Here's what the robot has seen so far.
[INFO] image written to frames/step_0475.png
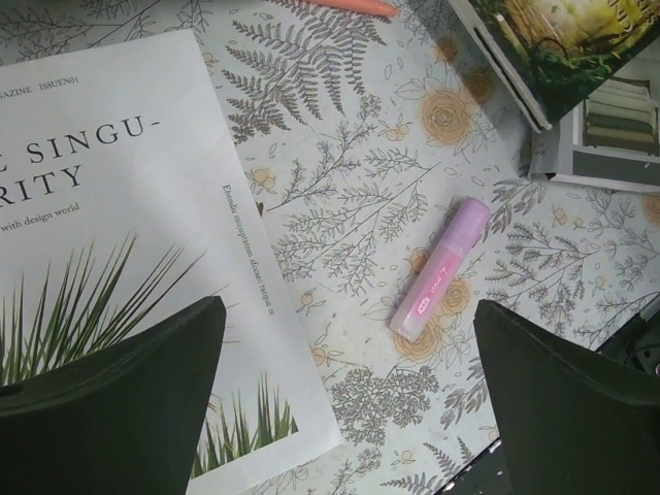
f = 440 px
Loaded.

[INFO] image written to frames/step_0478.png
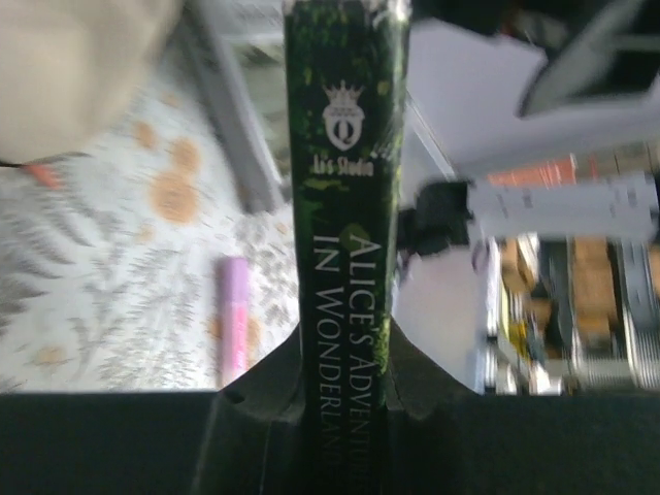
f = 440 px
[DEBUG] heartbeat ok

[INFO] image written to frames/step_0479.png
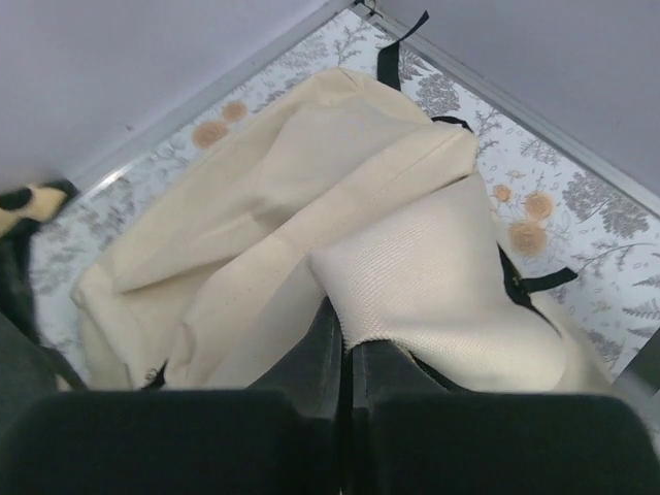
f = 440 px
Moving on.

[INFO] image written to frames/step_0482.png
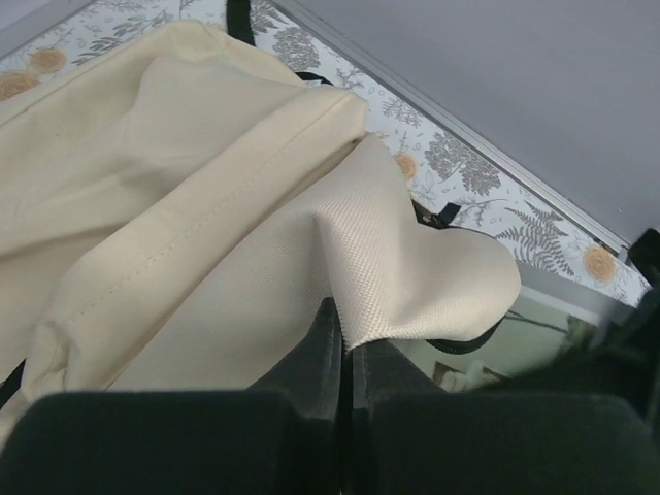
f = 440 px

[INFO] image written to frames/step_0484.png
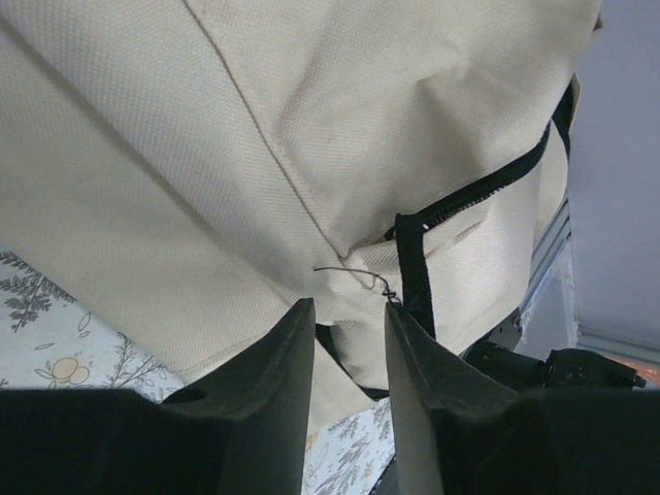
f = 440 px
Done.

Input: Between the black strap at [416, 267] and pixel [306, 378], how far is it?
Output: That's roughly 5.2cm.
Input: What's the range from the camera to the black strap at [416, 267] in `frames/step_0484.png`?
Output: 14.5cm, roughly.
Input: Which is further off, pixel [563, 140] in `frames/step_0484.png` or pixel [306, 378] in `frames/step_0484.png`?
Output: Pixel [563, 140] in `frames/step_0484.png` sits farther back.
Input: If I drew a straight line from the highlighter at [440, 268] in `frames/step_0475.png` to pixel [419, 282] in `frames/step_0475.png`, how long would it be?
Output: Estimated: 1.9cm.
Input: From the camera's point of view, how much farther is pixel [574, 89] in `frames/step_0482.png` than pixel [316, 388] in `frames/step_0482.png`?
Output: Close to 35.8cm.
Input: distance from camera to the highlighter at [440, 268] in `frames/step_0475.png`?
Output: The highlighter at [440, 268] in `frames/step_0475.png` sits about 32.4cm away.
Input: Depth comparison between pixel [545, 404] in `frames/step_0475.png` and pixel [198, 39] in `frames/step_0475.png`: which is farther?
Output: It's pixel [198, 39] in `frames/step_0475.png`.
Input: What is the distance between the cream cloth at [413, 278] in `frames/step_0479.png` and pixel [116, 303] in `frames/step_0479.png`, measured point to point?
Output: That's roughly 30.7cm.
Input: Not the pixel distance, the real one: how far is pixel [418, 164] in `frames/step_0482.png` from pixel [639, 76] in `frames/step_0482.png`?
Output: Estimated: 21.9cm.
